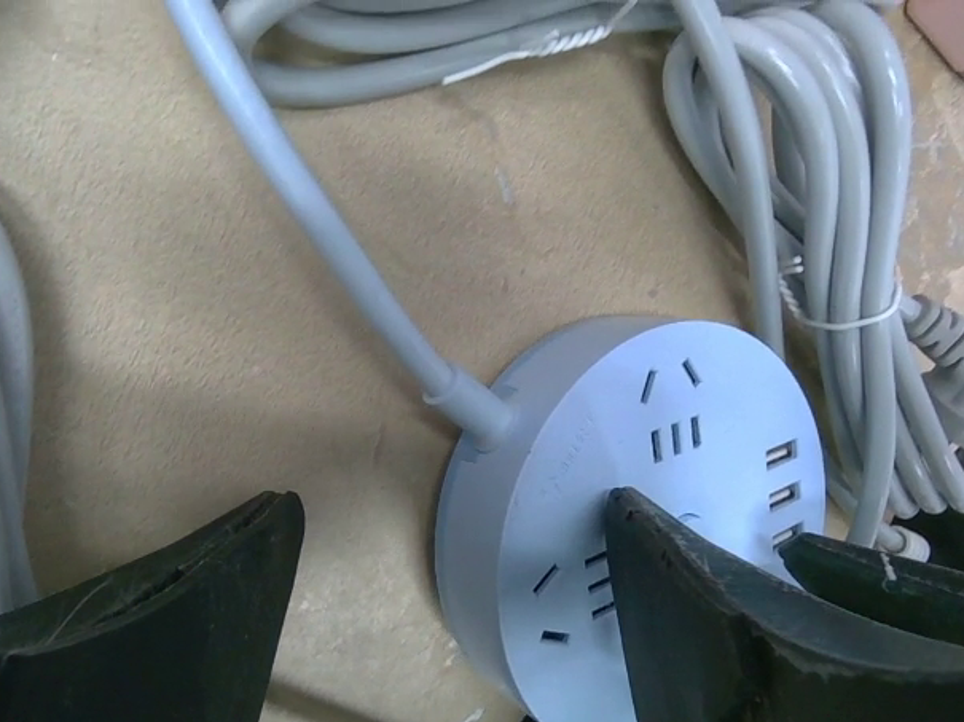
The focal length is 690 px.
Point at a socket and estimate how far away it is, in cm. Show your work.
Location: (663, 410)
Endpoints: (481, 675), (759, 343)
Apparent size = √((759 − 481)² + (675 − 343)²) = 433 px
Actual size ≈ 10.5 cm
Distance from the camera = focal length × actual size ÷ apparent size = 690 × 10.5 ÷ 433 = 16.7 cm
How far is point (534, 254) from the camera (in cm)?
17.0
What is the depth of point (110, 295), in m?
0.131
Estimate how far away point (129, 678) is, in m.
0.078
